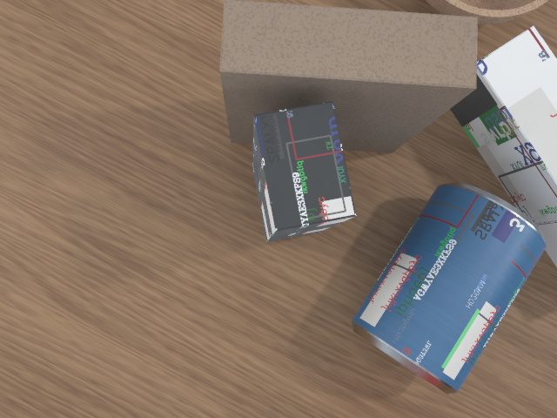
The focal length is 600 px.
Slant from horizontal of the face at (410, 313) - 31°
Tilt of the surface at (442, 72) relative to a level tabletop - 0°
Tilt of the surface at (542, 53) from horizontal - 0°
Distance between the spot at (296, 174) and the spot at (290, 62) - 5 cm
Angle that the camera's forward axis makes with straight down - 6°
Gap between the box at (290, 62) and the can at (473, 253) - 3 cm
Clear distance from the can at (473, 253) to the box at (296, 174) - 4 cm
